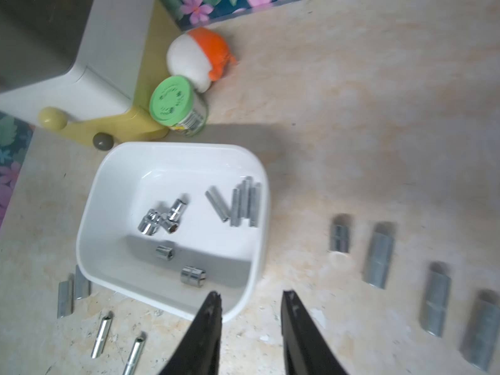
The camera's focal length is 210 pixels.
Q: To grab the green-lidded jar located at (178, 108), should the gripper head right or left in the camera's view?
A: Left
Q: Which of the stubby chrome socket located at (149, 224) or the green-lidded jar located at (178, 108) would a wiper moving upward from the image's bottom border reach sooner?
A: The stubby chrome socket
